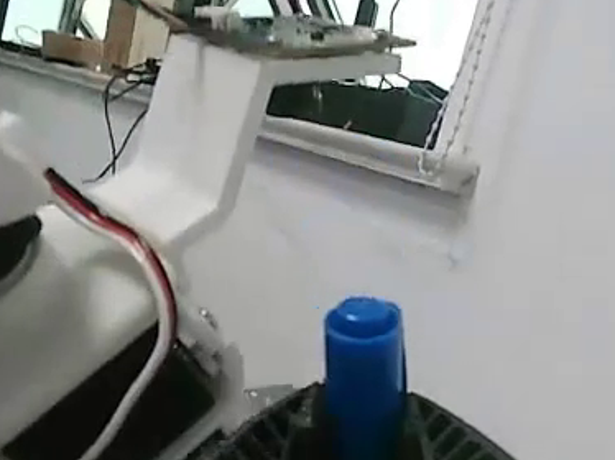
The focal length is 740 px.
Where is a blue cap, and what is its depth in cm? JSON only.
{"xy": [362, 326], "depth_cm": 11.8}
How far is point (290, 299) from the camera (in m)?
0.856
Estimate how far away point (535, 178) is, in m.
0.614
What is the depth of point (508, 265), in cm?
62.3
